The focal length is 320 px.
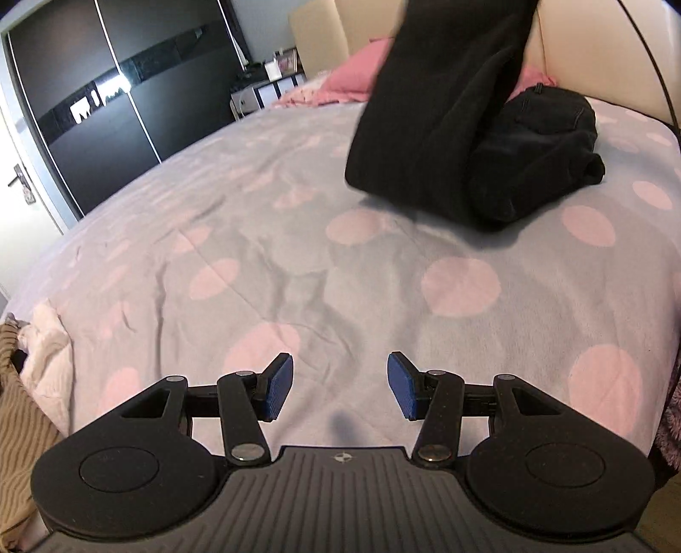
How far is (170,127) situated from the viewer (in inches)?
75.44

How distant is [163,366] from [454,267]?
28.7cm

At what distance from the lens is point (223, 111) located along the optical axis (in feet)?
6.863

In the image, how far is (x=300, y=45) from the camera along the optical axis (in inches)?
56.25

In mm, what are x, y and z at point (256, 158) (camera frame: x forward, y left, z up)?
(701, 205, 300)

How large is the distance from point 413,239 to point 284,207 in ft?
0.699

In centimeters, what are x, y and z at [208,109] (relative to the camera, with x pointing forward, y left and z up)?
(202.1, 102.7, 133.5)

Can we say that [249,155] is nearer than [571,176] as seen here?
No

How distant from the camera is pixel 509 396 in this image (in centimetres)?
8.0

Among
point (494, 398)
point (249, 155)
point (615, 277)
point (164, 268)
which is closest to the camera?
point (494, 398)

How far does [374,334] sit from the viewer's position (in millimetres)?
239

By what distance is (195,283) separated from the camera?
358 millimetres

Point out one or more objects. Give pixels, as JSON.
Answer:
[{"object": "black garment", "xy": [430, 106]}]

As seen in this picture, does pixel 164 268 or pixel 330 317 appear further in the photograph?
pixel 164 268

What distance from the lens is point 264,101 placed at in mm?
1592

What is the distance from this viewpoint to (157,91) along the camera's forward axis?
1.725m

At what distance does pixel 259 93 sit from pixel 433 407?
193.0 centimetres

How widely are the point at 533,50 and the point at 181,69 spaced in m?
2.280
